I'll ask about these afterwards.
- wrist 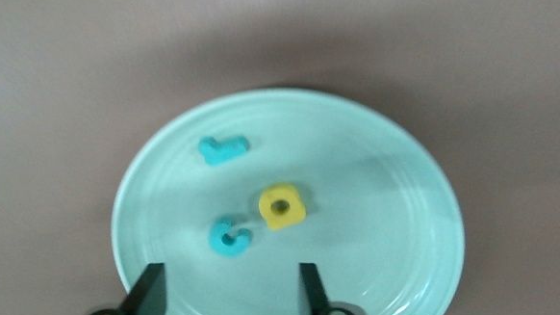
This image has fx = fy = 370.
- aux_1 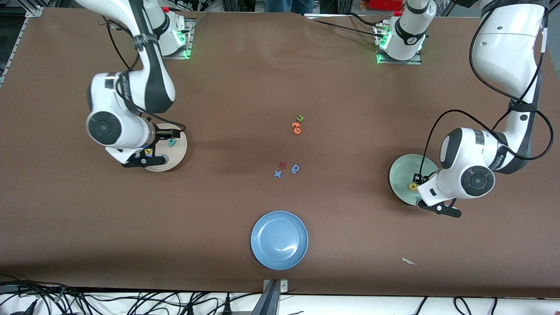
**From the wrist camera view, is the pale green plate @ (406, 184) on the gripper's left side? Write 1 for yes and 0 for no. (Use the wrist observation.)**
0

